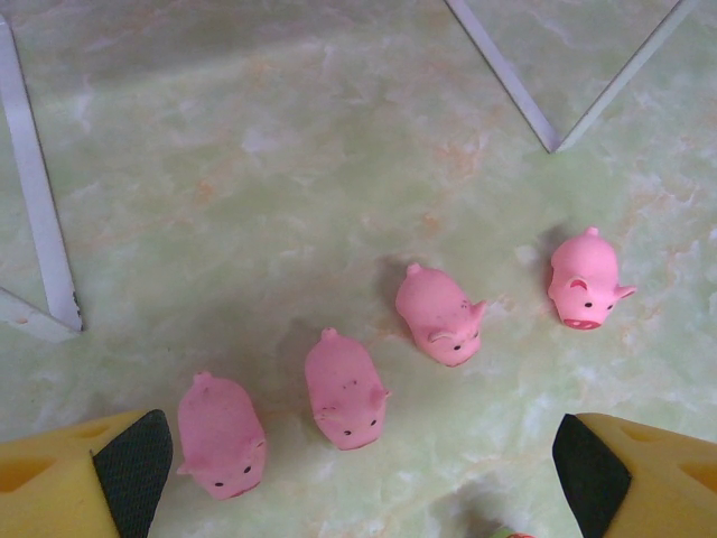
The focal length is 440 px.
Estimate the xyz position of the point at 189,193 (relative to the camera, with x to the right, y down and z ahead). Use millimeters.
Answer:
(-89, -40, 232)

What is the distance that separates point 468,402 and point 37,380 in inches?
7.59

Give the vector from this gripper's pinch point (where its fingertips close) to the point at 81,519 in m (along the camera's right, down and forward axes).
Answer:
(-0.045, 0.010, -0.027)

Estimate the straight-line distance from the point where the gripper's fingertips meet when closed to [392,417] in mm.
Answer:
113

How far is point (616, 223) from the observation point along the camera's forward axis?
0.256 metres

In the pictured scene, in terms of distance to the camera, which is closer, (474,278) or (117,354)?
(117,354)

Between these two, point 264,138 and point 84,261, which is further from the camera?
point 264,138

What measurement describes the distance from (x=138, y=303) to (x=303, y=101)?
0.147 metres

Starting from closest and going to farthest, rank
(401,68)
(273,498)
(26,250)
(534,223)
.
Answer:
(273,498) → (26,250) → (534,223) → (401,68)

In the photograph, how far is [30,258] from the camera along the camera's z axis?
8.22 inches

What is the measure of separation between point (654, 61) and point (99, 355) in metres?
0.397

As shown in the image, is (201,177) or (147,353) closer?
(147,353)

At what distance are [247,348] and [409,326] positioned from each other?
0.251 ft

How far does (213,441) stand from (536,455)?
143mm

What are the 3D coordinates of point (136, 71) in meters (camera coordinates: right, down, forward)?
(-0.131, -0.117, 0.258)

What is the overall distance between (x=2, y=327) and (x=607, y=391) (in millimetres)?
286

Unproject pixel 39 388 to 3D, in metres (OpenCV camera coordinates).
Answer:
(-0.138, 0.052, 0.188)

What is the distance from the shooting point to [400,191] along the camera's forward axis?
0.810ft

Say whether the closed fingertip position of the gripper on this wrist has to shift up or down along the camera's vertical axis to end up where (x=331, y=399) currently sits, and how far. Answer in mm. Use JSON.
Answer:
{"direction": "down", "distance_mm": 23}

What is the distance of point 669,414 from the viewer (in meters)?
0.216

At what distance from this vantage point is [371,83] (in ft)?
0.899

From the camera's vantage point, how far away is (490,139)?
0.881 ft

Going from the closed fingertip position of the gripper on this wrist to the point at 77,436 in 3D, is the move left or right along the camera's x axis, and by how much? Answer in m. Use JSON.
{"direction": "left", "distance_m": 0.050}

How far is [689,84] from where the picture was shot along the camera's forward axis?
0.307m

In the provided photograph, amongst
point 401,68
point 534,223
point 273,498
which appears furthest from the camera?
point 401,68

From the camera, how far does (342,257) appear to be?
228 millimetres

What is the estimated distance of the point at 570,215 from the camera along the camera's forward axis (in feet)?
0.833
